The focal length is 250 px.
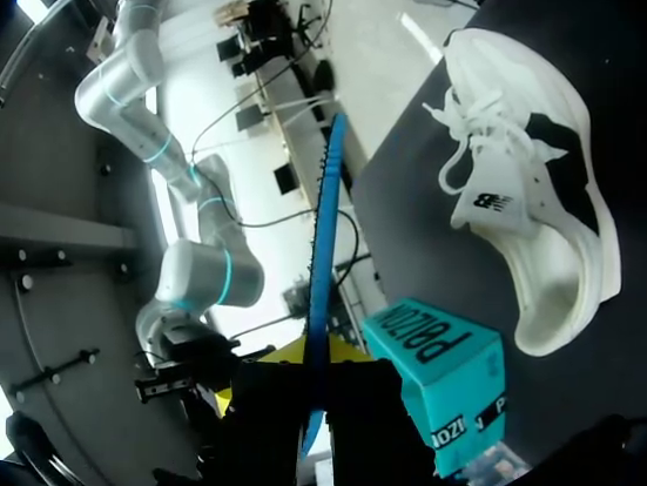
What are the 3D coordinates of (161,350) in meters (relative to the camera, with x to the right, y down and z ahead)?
(-0.180, 0.120, 0.214)

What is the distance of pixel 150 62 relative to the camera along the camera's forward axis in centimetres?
26.1

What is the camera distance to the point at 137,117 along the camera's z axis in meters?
0.340

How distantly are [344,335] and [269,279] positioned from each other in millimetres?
1162

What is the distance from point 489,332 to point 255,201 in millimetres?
3103

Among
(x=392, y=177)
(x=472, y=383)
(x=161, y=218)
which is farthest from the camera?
(x=161, y=218)

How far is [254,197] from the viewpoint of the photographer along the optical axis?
311.8 centimetres

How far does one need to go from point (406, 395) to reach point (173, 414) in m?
3.034

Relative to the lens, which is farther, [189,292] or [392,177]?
[392,177]

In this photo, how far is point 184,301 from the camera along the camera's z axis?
1.004 feet

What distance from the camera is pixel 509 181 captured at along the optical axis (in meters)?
0.121

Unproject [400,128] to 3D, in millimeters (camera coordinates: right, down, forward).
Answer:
(142, -208, 402)

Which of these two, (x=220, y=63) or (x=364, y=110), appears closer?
(x=364, y=110)

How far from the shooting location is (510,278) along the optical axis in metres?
0.264

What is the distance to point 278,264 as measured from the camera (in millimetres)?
3097

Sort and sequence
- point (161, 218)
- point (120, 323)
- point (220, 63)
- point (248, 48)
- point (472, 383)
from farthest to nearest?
point (220, 63) > point (248, 48) > point (161, 218) > point (120, 323) > point (472, 383)

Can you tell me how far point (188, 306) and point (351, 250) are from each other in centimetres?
292.6

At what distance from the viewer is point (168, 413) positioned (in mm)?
2015

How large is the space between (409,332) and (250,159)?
319.0 cm

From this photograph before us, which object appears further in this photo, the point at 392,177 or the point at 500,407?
the point at 392,177

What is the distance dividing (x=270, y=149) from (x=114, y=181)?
8.014 ft

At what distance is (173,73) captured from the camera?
3.060 meters

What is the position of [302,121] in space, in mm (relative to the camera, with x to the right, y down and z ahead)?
(-291, -1719, 3208)
